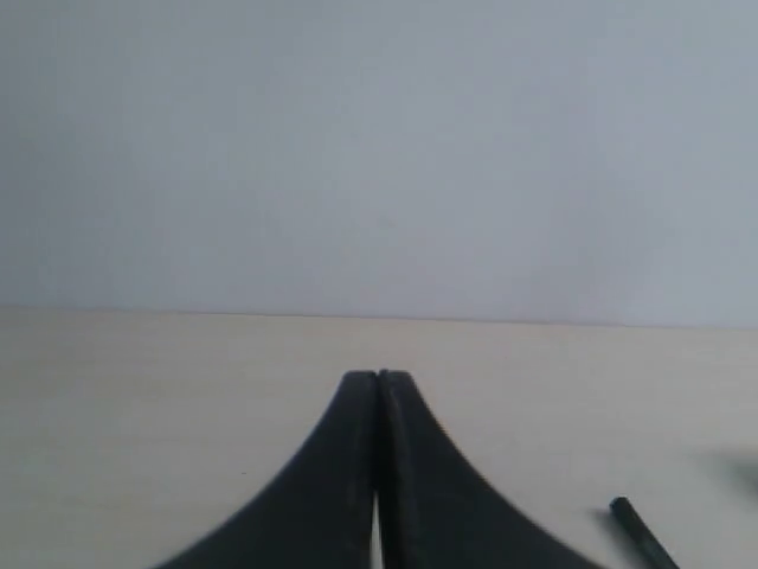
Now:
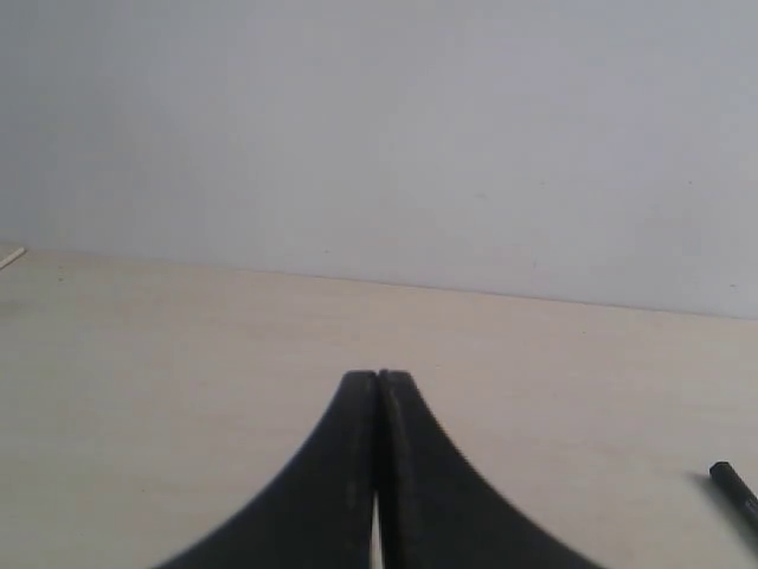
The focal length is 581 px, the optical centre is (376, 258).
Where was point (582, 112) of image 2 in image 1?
[481, 142]
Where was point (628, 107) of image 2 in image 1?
[524, 136]
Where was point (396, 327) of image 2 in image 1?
[306, 370]
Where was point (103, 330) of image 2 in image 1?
out of view
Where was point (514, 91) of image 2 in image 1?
[413, 124]
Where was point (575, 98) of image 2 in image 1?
[473, 129]
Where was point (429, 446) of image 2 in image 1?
on the gripper
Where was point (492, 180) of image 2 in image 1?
[397, 211]
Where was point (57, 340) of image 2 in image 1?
out of view
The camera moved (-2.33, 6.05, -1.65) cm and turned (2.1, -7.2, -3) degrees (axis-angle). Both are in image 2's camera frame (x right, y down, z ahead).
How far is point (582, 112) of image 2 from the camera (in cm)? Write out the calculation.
Same point in image 1: (481, 142)
Lens distortion: small
Corrected for the turn = (481, 142) rotated by (-2.1, 7.2, 3) degrees = (563, 168)
Shift in y = 168 - 112 = 56 px
Pixels from centre = 168 - 258 = -90 px
Depth = (focal length * move down - pixels from centre * move ahead) / shift = (581 * 6.05 - (-90) * (-1.65)) / 56 = (3515.05 - 148.5) / 56 = 3366.55 / 56 = 60.1 cm
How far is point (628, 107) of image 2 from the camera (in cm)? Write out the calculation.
Same point in image 1: (524, 136)
Lens distortion: small
Corrected for the turn = (524, 136) rotated by (-2.1, 7.2, 3) degrees = (609, 164)
Shift in y = 164 - 107 = 57 px
Pixels from centre = 164 - 258 = -94 px
Depth = (focal length * move down - pixels from centre * move ahead) / shift = (581 * 6.05 - (-94) * (-1.65)) / 57 = (3515.05 - 155.1) / 57 = 3359.95 / 57 = 58.9 cm
